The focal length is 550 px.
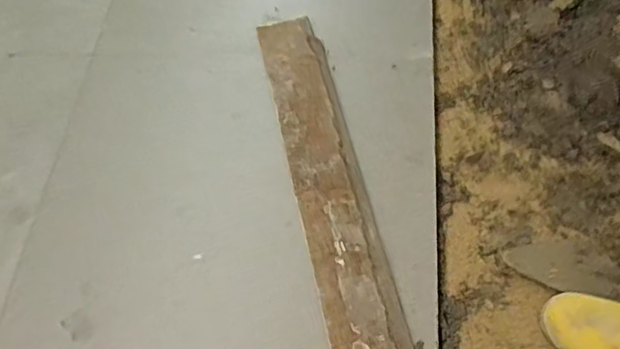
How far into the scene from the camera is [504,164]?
34.07 inches

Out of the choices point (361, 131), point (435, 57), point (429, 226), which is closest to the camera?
point (429, 226)

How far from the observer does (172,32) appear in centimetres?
105.5

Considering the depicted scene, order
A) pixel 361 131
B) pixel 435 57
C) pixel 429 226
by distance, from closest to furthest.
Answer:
pixel 429 226 < pixel 361 131 < pixel 435 57

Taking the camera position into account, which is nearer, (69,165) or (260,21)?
(69,165)

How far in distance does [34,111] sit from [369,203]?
1.957 ft

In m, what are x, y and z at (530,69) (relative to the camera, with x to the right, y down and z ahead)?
(0.372, -0.172, 0.923)

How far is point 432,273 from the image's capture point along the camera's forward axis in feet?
2.41

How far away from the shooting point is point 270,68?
963 mm

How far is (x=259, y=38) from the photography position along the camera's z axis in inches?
39.50

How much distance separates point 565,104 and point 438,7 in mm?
323

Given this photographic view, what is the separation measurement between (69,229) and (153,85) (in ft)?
0.97

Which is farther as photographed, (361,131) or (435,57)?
(435,57)

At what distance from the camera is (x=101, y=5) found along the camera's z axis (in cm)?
111.6

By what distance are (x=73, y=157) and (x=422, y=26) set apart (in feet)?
2.07

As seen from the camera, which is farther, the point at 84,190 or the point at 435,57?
the point at 435,57

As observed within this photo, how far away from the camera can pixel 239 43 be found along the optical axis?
1.01 metres

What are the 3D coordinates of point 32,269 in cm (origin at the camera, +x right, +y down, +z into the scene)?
(-40.0, 14.3, 81.5)

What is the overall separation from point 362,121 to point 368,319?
332 mm

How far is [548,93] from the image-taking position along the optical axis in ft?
2.93

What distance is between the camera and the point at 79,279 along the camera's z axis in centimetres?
81.0

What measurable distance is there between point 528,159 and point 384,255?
0.30 meters

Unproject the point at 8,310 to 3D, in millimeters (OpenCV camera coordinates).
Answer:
(-416, 194, 776)
